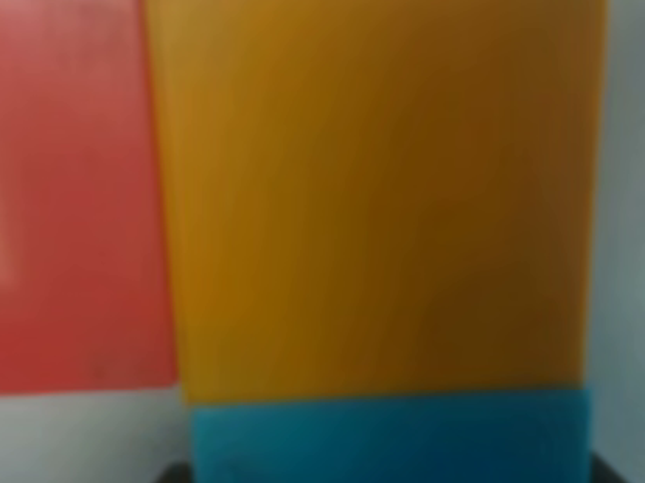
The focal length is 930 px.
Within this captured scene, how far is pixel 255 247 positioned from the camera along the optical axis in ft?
0.294

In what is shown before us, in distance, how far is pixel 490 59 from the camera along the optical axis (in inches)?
3.36

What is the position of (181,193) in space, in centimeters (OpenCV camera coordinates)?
(-1.3, -0.5, 8.8)

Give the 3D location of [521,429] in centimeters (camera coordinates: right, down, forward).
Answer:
(2.0, 1.9, 9.5)

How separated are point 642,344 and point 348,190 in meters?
0.064

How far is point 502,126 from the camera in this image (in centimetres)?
8.7

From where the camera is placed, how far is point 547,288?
91 mm

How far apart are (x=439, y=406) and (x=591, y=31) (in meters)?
0.039

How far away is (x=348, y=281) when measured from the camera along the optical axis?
0.297 ft

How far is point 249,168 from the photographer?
8.8 cm

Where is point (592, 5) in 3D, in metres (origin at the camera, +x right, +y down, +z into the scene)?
(0.024, -0.021, 0.085)

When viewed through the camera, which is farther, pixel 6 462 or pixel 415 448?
pixel 6 462

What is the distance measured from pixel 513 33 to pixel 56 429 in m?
0.082

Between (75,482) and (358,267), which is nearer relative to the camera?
(358,267)

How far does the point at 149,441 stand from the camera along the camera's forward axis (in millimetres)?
130

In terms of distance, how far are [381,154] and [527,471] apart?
0.036m

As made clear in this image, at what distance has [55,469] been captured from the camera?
13.0cm

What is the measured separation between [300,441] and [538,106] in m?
0.040

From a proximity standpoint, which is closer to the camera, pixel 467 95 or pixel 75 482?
pixel 467 95

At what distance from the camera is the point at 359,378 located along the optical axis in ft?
0.305

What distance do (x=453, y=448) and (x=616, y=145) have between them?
5.2 cm
